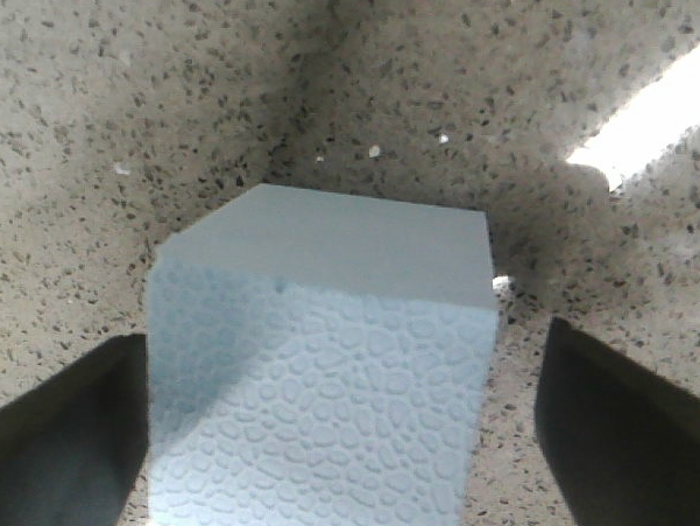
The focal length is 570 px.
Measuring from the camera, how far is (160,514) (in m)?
0.114

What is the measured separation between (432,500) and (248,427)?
0.034m

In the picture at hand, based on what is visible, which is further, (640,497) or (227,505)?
(227,505)

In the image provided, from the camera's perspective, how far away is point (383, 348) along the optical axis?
0.093 meters

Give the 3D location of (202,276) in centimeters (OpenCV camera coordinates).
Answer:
(-2.5, 0.2, 9.5)

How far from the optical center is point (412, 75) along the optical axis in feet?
0.446

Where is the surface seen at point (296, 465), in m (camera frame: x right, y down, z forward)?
(-0.010, 0.036, 0.104)

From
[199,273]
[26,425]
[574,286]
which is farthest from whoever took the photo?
[574,286]

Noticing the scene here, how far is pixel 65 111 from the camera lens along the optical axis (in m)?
0.155

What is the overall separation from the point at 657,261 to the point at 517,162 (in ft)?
0.136

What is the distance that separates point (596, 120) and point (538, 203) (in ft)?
0.075

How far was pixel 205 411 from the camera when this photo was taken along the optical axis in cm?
10.4

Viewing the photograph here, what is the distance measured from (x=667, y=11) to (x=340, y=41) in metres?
0.072

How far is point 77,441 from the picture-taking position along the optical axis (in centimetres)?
8.1

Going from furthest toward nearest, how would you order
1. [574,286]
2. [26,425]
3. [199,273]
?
[574,286] > [199,273] > [26,425]

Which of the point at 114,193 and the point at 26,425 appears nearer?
the point at 26,425

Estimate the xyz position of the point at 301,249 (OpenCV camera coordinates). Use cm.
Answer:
(-0.9, -0.3, 10.5)

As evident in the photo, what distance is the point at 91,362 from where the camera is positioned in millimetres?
91

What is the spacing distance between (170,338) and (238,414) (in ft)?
0.059

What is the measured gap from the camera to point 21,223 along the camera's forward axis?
169mm

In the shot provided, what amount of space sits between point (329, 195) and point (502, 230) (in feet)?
0.147

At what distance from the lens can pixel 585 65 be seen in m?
0.129

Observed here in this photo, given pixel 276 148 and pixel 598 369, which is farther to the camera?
pixel 276 148
